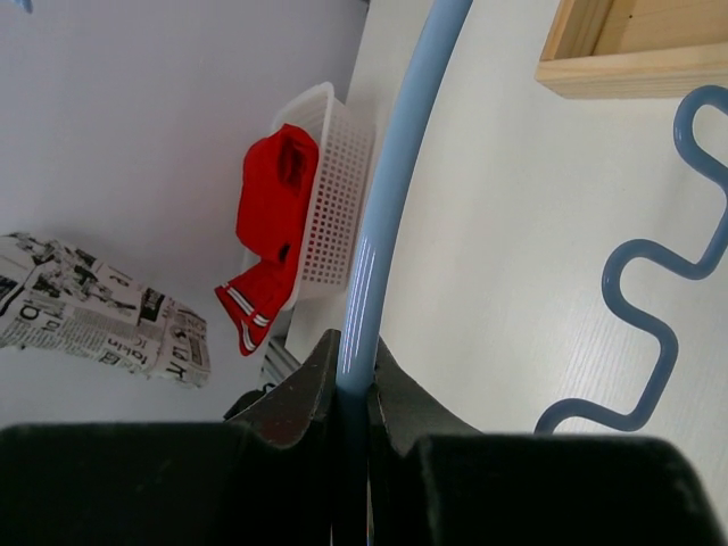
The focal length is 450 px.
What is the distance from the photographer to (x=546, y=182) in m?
0.43

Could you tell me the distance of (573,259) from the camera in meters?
0.40

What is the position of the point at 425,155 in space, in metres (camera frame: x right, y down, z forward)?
(0.083, -0.163, 0.599)

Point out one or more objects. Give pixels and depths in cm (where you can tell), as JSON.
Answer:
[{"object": "bare blue hanger", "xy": [391, 193]}, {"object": "white basket", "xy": [330, 193], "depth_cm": 65.6}]

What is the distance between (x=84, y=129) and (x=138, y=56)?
14.7 cm

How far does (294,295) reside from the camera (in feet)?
2.07

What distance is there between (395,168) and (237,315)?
63.4 centimetres

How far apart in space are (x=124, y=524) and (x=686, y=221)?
0.39 m

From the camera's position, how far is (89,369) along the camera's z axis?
79.4cm

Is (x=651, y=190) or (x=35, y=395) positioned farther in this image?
(x=35, y=395)

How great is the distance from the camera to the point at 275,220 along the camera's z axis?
703 millimetres

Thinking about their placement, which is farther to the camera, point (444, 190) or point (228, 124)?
point (228, 124)

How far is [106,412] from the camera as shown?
2.712 ft

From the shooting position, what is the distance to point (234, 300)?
0.71 m

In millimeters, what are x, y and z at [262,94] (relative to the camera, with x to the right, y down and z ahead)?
(-191, -341, 832)

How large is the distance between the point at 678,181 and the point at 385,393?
0.35 m

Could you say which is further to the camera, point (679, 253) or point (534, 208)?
point (534, 208)

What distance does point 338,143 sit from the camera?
2.142 feet
